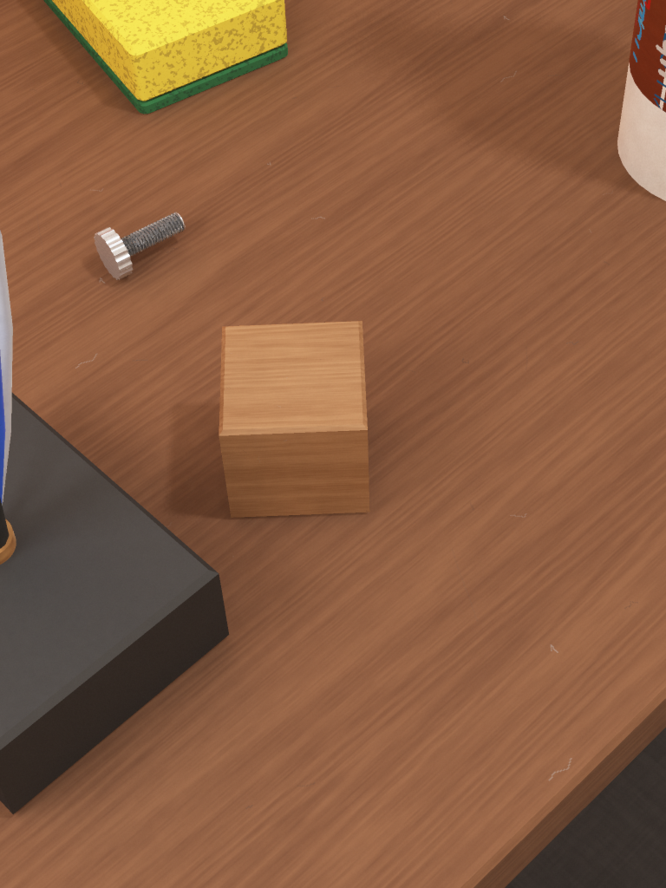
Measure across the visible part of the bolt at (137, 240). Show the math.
Real size ≈ 3.4 cm
Edge pixels: (101, 259), (181, 219)
Apparent size = √((181 - 101)² + (259 - 219)²) = 89 px
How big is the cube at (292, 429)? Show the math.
Real size ≈ 6.2 cm
Edge pixels: (288, 323), (296, 514)
Apparent size = √((296 - 288)² + (514 - 323)²) = 191 px
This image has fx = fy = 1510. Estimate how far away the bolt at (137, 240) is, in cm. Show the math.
Depth = focal length × real size / apparent size = 1510 × 3.4 / 89 = 57.7 cm
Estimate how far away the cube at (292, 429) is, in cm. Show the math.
Depth = focal length × real size / apparent size = 1510 × 6.2 / 191 = 49.0 cm
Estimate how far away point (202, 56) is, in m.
0.62
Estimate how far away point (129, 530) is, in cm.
45.0
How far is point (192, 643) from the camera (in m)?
0.46
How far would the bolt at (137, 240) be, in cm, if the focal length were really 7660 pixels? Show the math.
Depth = focal length × real size / apparent size = 7660 × 3.4 / 89 = 292.6 cm
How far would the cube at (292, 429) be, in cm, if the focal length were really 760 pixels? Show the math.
Depth = focal length × real size / apparent size = 760 × 6.2 / 191 = 24.7 cm
